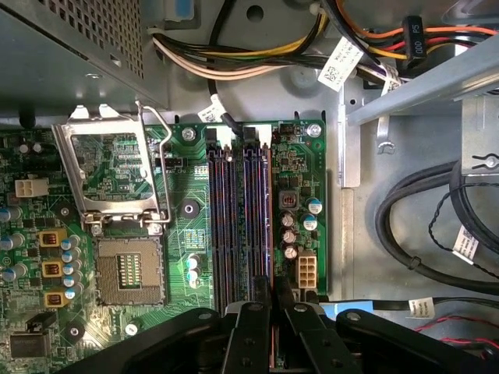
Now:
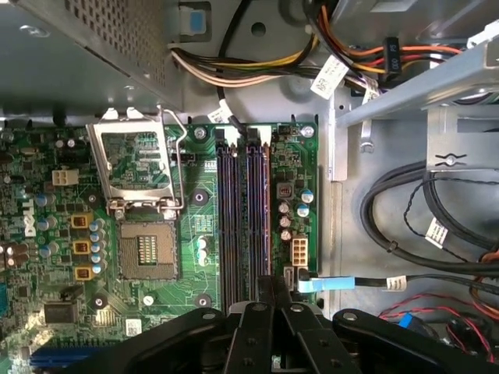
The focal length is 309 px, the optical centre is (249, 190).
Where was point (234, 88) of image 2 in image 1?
[228, 81]
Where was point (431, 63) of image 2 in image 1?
[461, 47]
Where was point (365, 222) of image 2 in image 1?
[381, 234]
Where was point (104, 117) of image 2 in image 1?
[73, 116]
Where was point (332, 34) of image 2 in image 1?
[344, 12]
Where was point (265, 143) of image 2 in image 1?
[264, 145]
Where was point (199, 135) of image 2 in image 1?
[188, 137]
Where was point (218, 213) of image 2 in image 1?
[211, 226]
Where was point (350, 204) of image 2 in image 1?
[364, 214]
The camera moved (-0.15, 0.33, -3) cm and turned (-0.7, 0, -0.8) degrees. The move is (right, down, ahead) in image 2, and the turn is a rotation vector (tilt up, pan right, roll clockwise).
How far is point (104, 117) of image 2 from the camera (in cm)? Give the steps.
Same point in image 1: (73, 116)
Lens distortion: small
Without the rotation = (73, 116) rotated by (0.7, 0, 0.8) degrees = (74, 110)
Shift in x = 74 − 104 = -30 px
Pixels from centre = 74 − 249 = -175 px
Depth = (focal length × move right − pixels from centre × move ahead) / shift = (309 × (-0.15) − (-175) × (-3)) / (-30) = (-46.35 − 525) / (-30) = -571.35 / (-30) = 19.0 cm
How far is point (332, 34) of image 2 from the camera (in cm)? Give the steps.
Same point in image 1: (344, 12)
Lens distortion: small
Without the rotation = (344, 12) rotated by (0.7, 0, 0.8) degrees = (347, 8)
Shift in y = 8 − 34 = -26 px
Pixels from centre = 8 − 190 = -182 px
Depth = (focal length × move down − pixels from centre × move ahead) / shift = (309 × 0.33 − (-182) × (-3)) / (-26) = (101.97 − 546) / (-26) = -444.03 / (-26) = 17.1 cm
